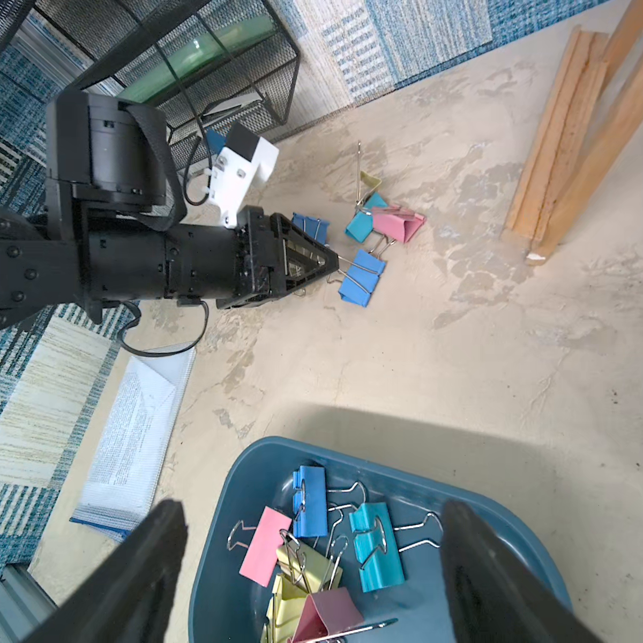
Give the fingertip-relative position of the pink clip at pixel 261,552, gripper frame.
A. 42 mm right, 210 mm down, 126 mm forward
B. 42 mm left, 210 mm down, 126 mm forward
C. 42 mm right, 210 mm up, 126 mm forward
D. 42 mm left, 210 mm up, 126 mm forward
-> B.
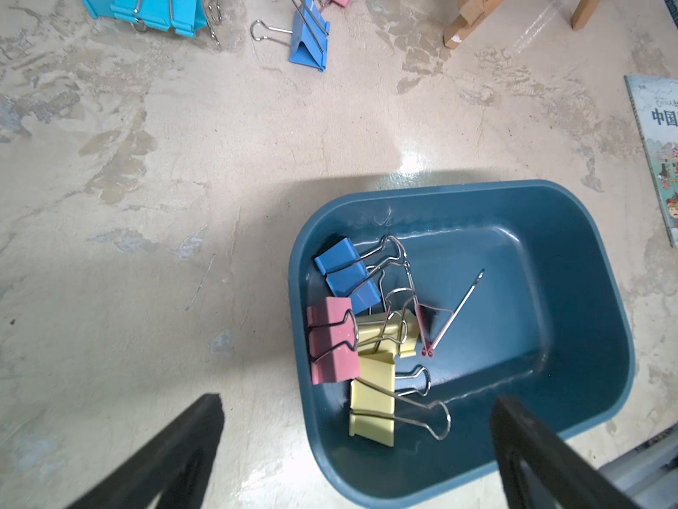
Give the fingertip-relative position of the blue binder clip at pixel 309,41, gripper frame.
A. 43 mm right, 125 mm down, 233 mm forward
B. 43 mm left, 125 mm down, 233 mm forward
C. 43 mm left, 125 mm up, 233 mm forward
D. 43 mm right, 125 mm up, 233 mm forward
-> C.
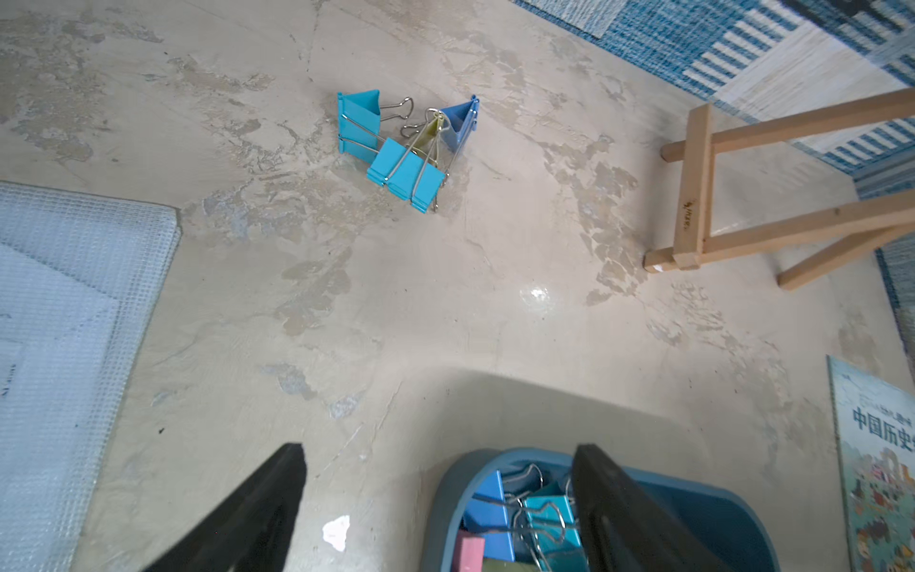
Give the fingertip-relative position of the blue binder clip at pixel 360,117, gripper frame.
A. 60 mm right, 79 mm up, 194 mm forward
B. 60 mm right, 79 mm down, 194 mm forward
C. 60 mm left, 79 mm up, 194 mm forward
D. 60 mm left, 79 mm down, 194 mm forward
-> C.
